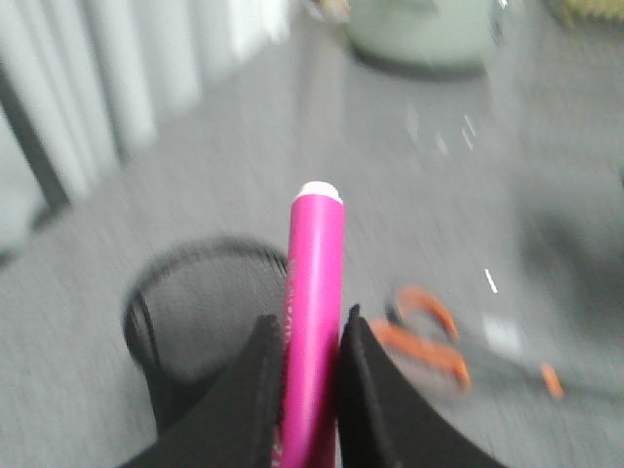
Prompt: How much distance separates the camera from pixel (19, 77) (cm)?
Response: 38.5

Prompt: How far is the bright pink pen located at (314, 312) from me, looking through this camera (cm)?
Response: 11.5

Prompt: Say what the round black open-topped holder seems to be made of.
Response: Black mesh, probably metal

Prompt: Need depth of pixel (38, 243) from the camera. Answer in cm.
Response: 40.0

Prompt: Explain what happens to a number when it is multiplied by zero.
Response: Any number multiplied by zero becomes zero.

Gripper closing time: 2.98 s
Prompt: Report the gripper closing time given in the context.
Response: 2.98 s

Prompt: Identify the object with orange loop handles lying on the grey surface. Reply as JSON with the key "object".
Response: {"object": "scissors"}

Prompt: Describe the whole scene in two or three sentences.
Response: A bright pink pen-like object with a white end stands upright between the black fingers of a gripper. Behind it, a black mesh holder and a pair of orange-handled scissors rest on a grey surface. A pale green rounded object and a white ridged surface are blurred in the background.

